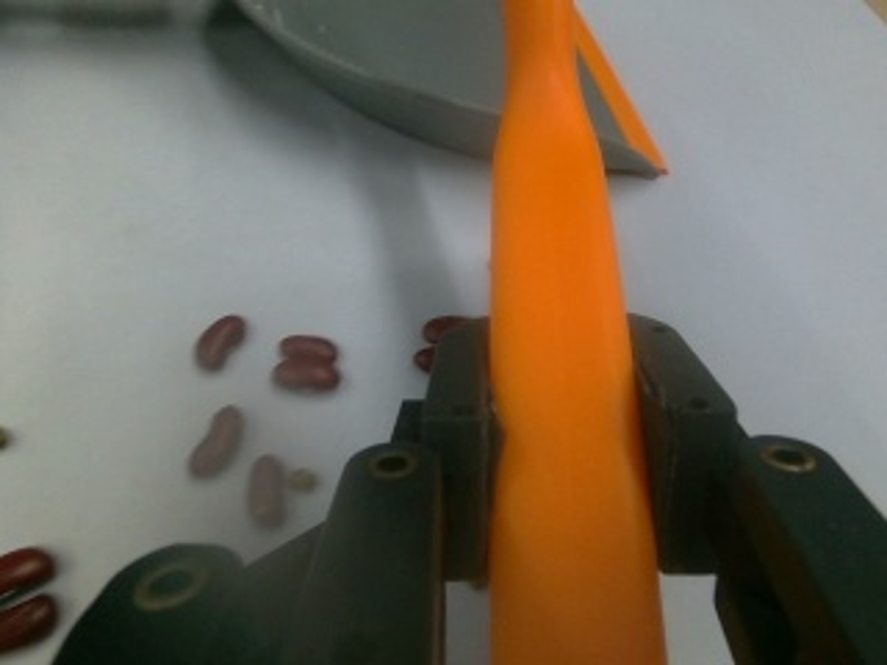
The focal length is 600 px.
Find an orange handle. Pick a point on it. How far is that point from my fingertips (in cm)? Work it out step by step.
Where the fingertips would meet: pixel (545, 366), depth ≈ 11.2 cm
Orange handle: pixel (575, 563), depth ≈ 7.2 cm
Forward = object depth - fingertip depth = 7.2 - 11.2 = -4.0 cm
Right of the fingertips ≈ 0.0 cm
Down from the fingertips ≈ 2.1 cm
Straight-line distance = sqrt(forward^2 + right^2 + down^2) = sqrt((-4.0)^2 + 0.0^2 + 2.1^2) = 4.5 cm
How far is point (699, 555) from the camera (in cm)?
7.8
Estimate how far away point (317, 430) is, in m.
0.145
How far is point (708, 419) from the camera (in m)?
0.074
